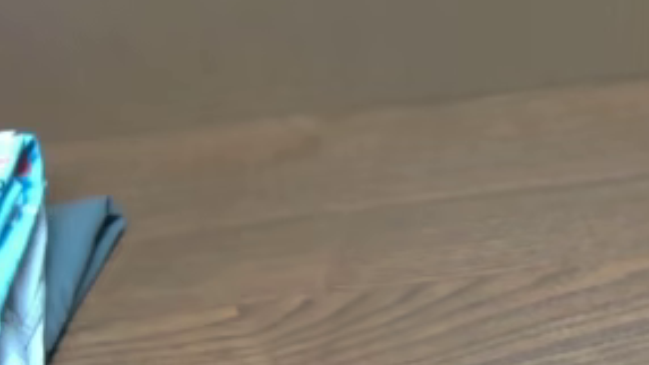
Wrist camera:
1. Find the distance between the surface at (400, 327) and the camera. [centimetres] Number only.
37.2
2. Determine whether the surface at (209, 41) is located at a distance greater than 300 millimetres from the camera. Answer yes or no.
yes
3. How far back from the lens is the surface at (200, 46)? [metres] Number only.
0.601
